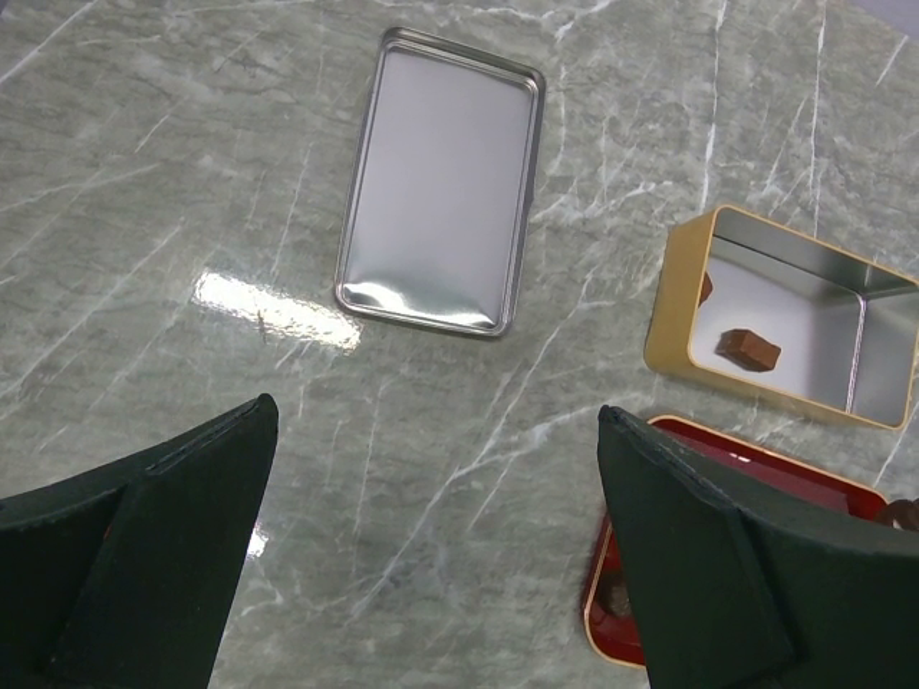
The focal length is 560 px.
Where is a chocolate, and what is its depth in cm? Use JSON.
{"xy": [741, 348], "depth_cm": 41.0}
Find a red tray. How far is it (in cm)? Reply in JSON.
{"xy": [613, 639], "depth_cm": 38.0}
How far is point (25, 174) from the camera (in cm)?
32.0
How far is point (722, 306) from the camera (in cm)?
42.9
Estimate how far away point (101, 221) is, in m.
0.328
